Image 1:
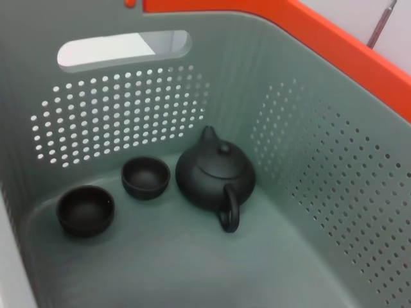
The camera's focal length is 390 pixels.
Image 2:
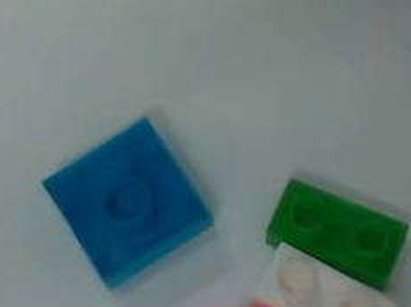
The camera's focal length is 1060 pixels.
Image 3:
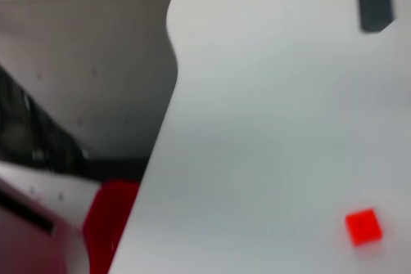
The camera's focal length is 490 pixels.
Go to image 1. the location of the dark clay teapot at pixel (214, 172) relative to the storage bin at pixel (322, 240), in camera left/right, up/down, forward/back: 104 mm to the left, 65 mm up and 3 mm forward
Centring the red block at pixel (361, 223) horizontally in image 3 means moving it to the left.
